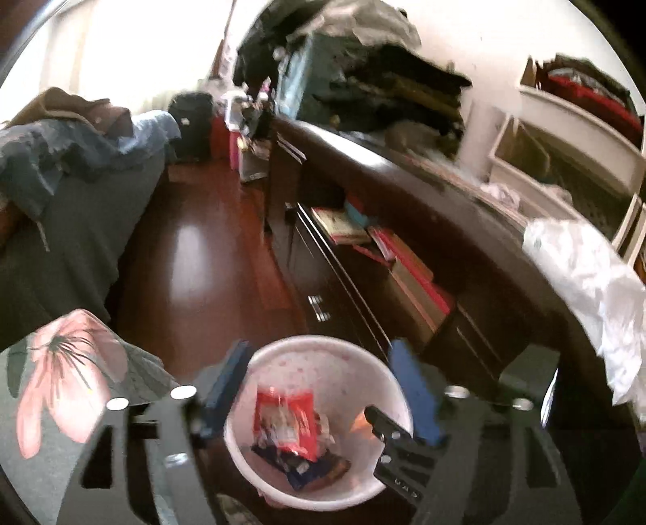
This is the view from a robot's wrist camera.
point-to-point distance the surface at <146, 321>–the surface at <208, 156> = 2.00 meters
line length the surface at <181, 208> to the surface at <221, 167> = 0.93 meters
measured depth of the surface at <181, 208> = 1.38 meters
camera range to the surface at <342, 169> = 0.48 meters
